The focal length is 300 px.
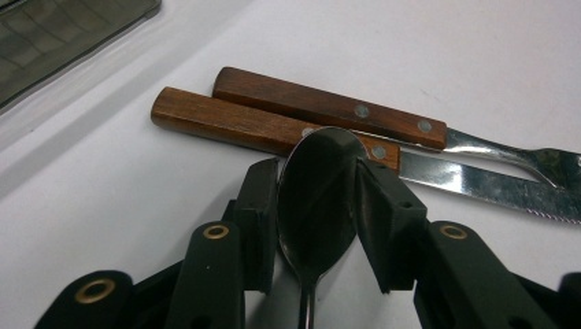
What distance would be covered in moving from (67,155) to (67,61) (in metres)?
0.04

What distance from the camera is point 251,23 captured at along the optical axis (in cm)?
14.9

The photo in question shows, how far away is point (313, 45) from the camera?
0.15 meters

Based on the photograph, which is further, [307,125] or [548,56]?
[548,56]

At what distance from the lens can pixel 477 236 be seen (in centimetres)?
6.4

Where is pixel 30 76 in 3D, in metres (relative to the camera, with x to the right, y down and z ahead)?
(-0.101, -0.034, 0.115)

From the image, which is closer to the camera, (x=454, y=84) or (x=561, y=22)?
(x=454, y=84)

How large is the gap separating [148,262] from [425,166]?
10.8 centimetres

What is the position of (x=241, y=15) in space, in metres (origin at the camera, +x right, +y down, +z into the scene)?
(-0.024, -0.076, 0.151)

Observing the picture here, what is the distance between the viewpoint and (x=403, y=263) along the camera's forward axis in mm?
70

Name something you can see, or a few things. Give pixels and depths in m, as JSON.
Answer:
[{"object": "spoon", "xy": [315, 199], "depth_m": 0.088}, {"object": "knife", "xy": [388, 155], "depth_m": 0.113}]

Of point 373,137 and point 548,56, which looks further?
point 548,56

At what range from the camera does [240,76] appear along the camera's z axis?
121mm

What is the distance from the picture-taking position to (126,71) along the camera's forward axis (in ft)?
0.42

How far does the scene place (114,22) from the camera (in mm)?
130

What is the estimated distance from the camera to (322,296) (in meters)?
0.10

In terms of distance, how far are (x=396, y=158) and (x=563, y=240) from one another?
7.5 centimetres

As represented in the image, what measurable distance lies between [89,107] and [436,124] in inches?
5.61
